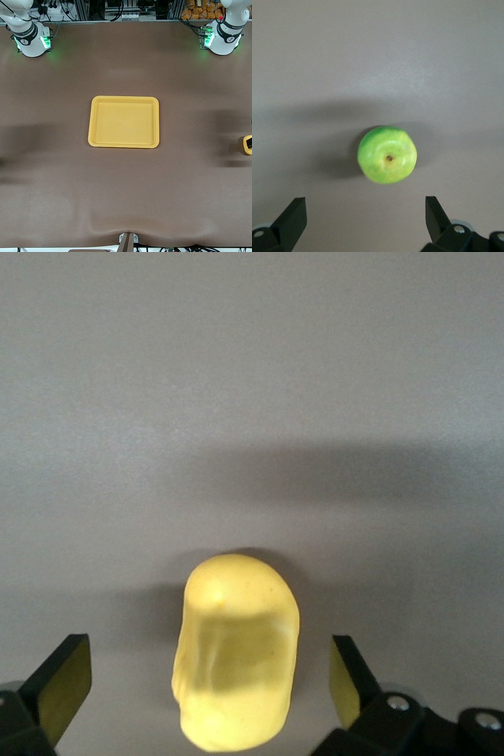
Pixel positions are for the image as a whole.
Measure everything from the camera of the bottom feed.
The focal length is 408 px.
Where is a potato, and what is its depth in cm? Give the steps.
Position in the image: (235, 651)
Edge pixels: (178, 646), (295, 663)
Size in the image = sqrt((295 - 178)**2 + (663 - 646)**2) = 118 px
Real size ~ 5.1 cm
Depth = focal length * real size / size in the image = 408 * 5.1 / 118 = 17.6 cm
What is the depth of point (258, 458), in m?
0.199
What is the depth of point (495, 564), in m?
0.199
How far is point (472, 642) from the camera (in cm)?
20.5
